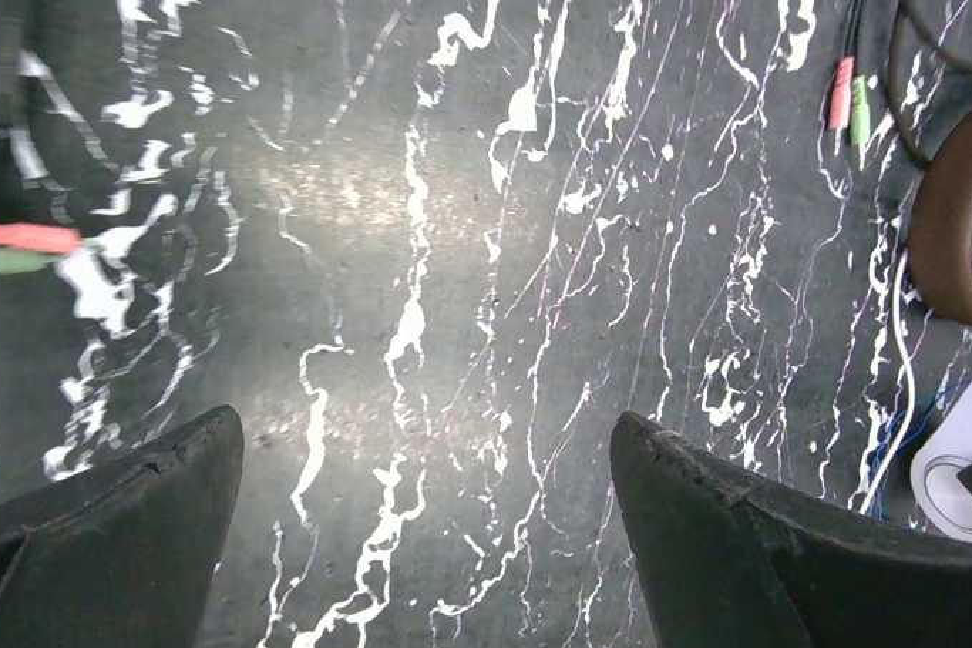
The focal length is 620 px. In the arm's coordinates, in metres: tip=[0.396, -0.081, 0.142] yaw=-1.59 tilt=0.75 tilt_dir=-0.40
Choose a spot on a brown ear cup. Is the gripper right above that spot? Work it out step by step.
Brown ear cup: at (967, 163)
Going straight down, the gripper lands at: (333, 334)
Error right in the image ≈ 0.337 m
Error up in the image ≈ 0.079 m
Image right, in the arm's axes = (cos(yaw), sin(yaw)) = (cos(-1.59), sin(-1.59)) = (-0.019, -1.000)
Image up, in the arm's axes = (-sin(yaw), cos(yaw)) = (1.000, -0.019)
Move = error right × image right + error up × image up = 0.337 × (-0.019, -1.000) + 0.079 × (1.000, -0.019) = (0.073, -0.339) m
Target = tip + move = (0.396, -0.081) + (0.073, -0.339) = (0.469, -0.420) m
Length of the move = √(0.073² + (-0.339)²) = 0.347 m
Lined up (within 0.02 m)? 0.347 ≥ 0.02, so no
